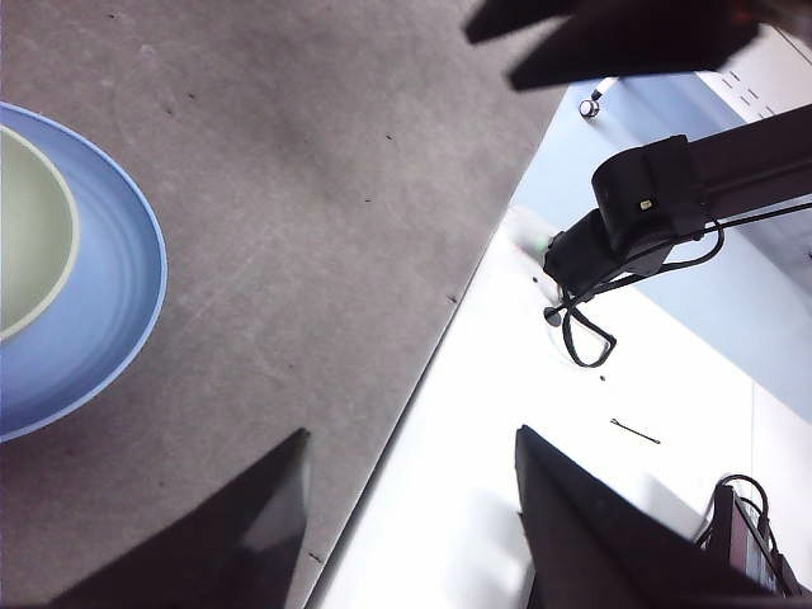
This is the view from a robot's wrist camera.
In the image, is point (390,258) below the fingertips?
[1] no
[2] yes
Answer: [1]
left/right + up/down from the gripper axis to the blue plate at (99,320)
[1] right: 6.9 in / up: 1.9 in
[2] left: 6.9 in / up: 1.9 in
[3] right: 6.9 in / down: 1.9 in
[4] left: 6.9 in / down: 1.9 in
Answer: [4]
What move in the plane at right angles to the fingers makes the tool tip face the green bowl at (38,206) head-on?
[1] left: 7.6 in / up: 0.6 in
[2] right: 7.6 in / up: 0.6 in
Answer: [1]
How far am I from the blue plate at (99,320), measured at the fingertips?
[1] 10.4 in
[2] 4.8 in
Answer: [1]
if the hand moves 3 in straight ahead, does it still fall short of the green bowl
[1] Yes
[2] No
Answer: [1]
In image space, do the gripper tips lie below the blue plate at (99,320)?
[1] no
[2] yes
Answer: [2]
